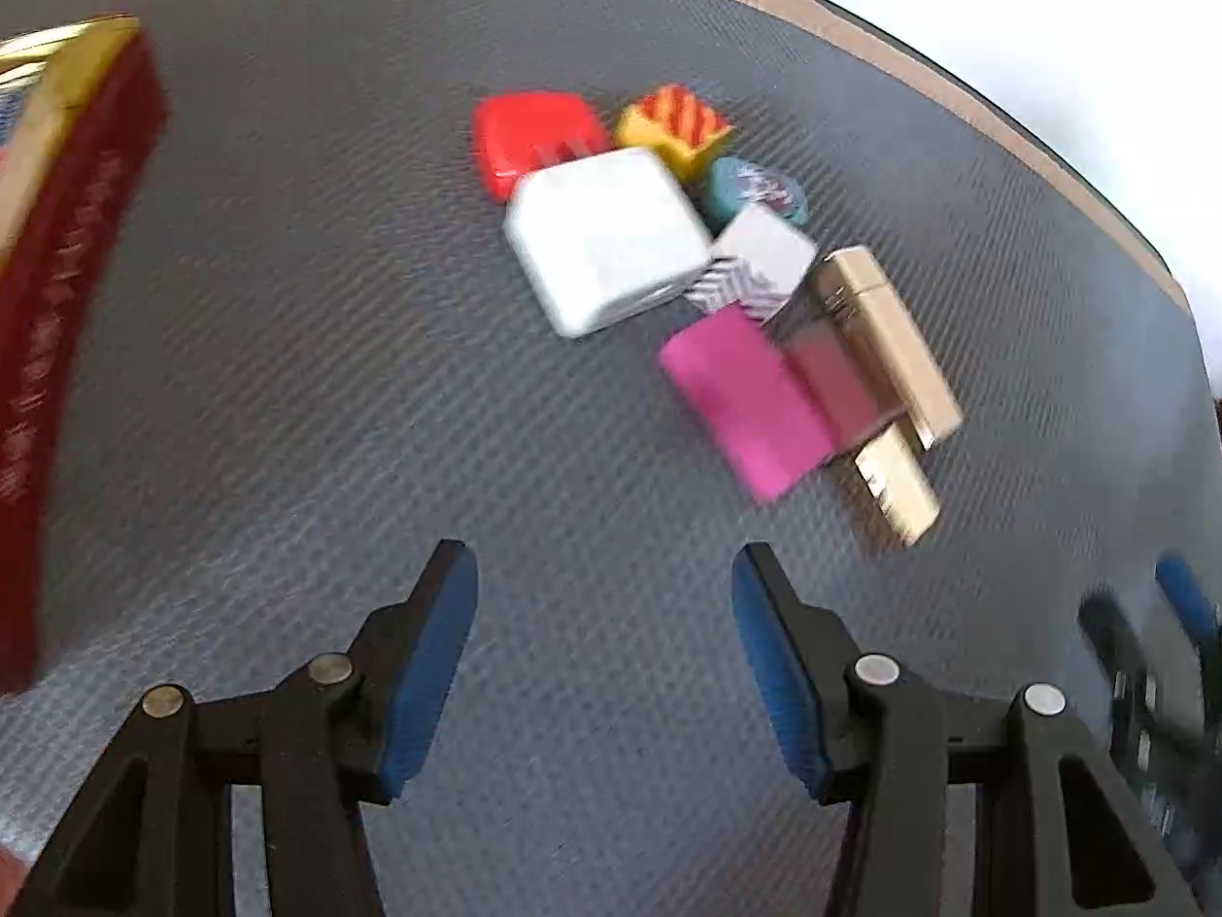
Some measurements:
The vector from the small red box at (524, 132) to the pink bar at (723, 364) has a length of 12 cm.
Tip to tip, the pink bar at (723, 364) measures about 6 cm.
